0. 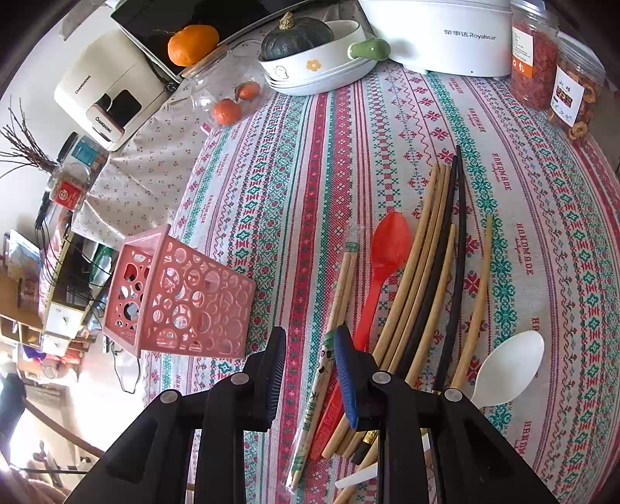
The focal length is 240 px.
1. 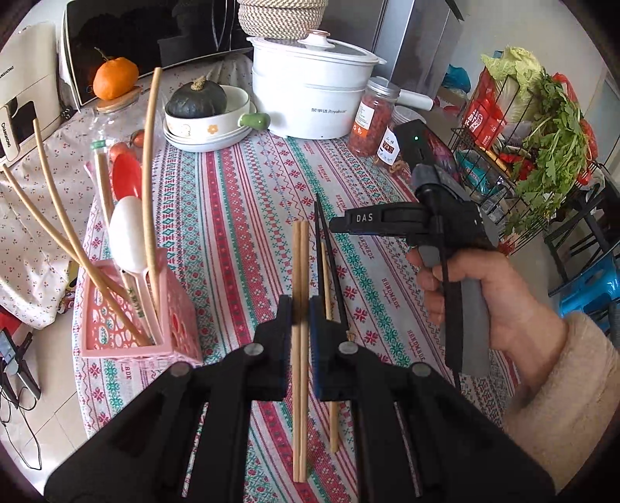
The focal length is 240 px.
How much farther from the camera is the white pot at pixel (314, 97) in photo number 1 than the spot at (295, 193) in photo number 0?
114 millimeters
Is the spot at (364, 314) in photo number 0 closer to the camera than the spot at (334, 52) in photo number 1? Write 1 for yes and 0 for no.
1
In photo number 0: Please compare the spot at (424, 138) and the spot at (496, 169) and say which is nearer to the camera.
the spot at (496, 169)
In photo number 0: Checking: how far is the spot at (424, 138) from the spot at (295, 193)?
134 millimeters
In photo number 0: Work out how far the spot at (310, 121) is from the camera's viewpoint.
240 millimeters
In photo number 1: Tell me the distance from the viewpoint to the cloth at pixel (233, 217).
297 millimeters
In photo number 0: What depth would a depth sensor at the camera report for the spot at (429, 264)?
144 millimeters
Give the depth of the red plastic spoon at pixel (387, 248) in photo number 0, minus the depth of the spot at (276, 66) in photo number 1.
-133 millimeters
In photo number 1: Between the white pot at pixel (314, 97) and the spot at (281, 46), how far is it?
101 millimeters
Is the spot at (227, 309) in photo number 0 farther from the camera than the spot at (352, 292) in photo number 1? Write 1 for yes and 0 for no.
0
